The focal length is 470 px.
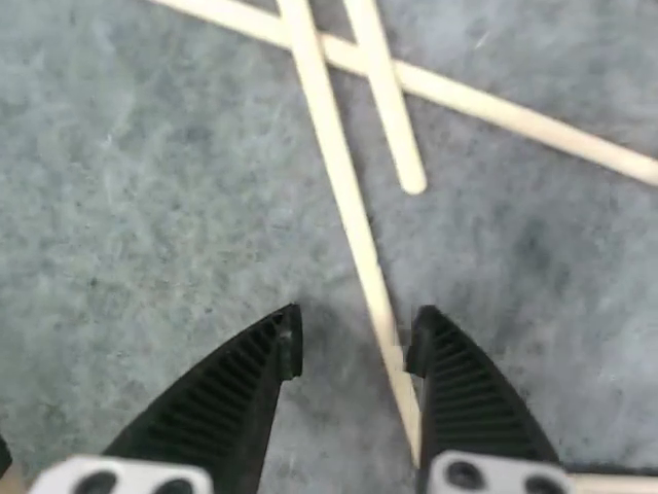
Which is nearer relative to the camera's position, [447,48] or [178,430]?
[178,430]

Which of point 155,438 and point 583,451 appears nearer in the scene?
point 155,438

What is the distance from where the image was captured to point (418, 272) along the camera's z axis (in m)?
0.157

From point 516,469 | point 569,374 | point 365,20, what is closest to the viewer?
point 516,469

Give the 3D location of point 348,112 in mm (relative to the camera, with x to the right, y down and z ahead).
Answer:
(7, -37, 132)

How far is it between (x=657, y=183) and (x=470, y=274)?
6.6 centimetres

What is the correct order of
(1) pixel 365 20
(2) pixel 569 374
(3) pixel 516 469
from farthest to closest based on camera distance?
(2) pixel 569 374
(1) pixel 365 20
(3) pixel 516 469

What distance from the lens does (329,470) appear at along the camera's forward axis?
19.3 centimetres

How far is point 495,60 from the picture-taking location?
0.436 feet

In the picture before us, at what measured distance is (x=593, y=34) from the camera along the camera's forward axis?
13.3cm

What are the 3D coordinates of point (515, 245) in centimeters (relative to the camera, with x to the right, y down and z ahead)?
(6.4, 0.1, 15.7)

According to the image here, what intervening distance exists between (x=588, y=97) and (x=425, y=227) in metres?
0.061

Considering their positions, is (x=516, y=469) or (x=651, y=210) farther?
(x=651, y=210)

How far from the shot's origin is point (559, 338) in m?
0.173

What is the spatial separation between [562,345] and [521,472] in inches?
4.52

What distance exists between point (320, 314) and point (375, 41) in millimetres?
87

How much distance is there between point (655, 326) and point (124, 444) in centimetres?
18.3

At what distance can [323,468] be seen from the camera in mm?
192

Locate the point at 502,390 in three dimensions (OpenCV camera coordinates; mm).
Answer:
(38, 31, 99)

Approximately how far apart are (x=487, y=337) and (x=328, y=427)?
0.230 ft

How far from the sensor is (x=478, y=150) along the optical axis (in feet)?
0.468

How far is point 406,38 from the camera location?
5.03 inches

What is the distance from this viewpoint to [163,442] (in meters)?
0.084
